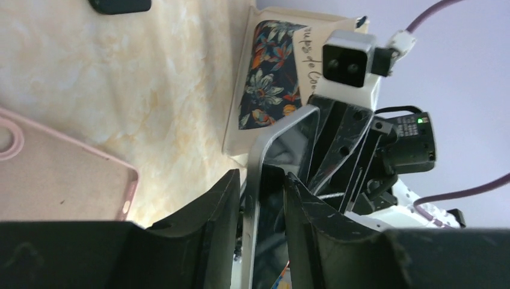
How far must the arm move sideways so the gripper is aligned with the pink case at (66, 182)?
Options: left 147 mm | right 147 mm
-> left 147 mm
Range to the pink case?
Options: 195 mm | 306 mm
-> 195 mm
